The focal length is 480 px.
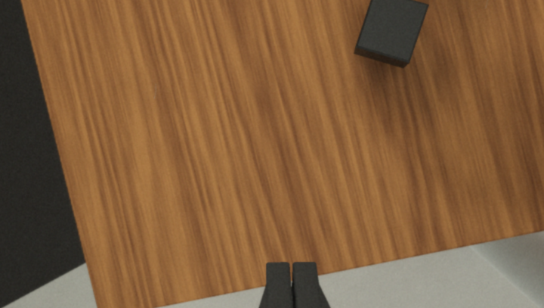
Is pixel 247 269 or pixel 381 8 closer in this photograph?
pixel 381 8

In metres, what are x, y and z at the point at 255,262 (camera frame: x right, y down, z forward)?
(-0.013, 0.087, 0.389)

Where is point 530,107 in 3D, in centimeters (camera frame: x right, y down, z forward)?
(18.8, -3.4, 35.6)

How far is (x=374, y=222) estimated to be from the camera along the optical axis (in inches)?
14.75

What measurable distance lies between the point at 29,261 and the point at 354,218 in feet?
1.698

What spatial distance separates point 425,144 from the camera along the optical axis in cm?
36.7

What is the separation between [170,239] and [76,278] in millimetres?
799

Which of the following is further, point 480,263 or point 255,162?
point 480,263

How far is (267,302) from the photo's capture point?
11.8 centimetres

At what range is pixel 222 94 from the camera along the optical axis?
0.385 m

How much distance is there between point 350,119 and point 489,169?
0.354ft

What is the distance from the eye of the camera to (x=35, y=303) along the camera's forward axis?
1.097 m

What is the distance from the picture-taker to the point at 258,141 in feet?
1.257

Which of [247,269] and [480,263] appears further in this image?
[480,263]

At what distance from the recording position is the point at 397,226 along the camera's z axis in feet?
1.222

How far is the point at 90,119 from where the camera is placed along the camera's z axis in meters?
0.401

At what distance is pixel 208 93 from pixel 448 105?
0.604 feet
